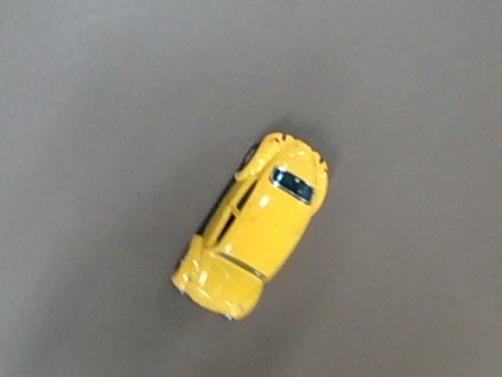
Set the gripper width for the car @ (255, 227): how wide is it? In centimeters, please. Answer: Maybe 4.8 centimeters.
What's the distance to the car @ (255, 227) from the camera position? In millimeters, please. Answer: Roughly 316 millimeters.
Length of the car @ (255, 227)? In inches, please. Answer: around 4.1 inches
